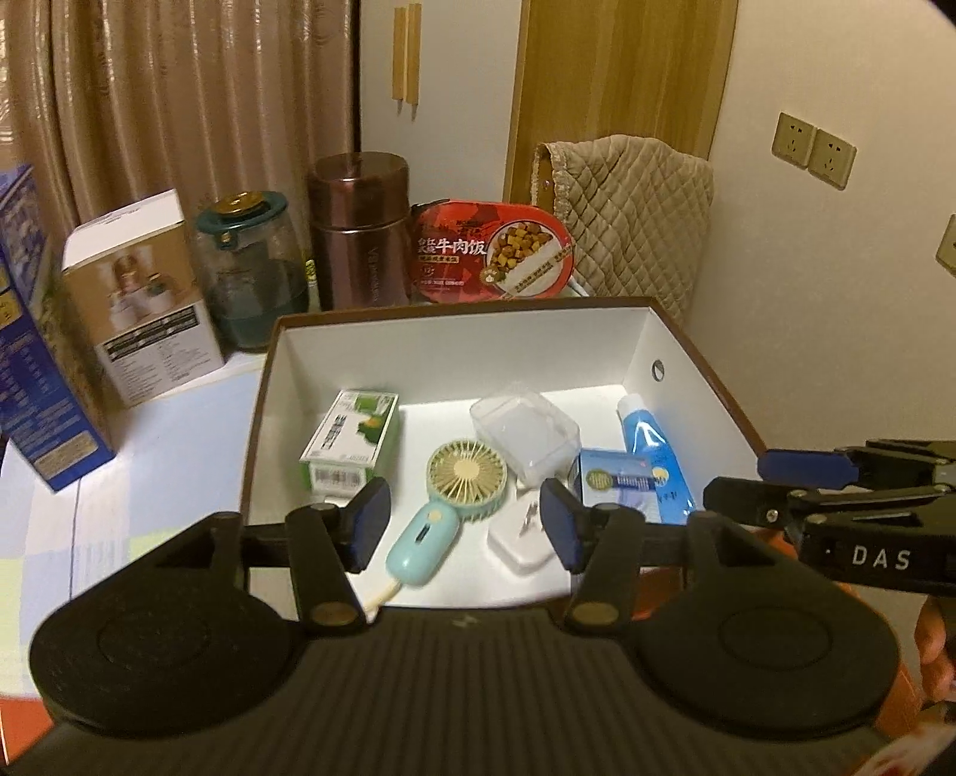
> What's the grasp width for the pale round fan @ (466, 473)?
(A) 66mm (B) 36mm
A
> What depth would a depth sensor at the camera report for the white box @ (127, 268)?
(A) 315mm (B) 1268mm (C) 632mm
A
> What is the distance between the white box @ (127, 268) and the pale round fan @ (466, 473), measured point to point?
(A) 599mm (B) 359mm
B
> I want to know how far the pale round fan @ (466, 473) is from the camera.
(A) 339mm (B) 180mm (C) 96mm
A
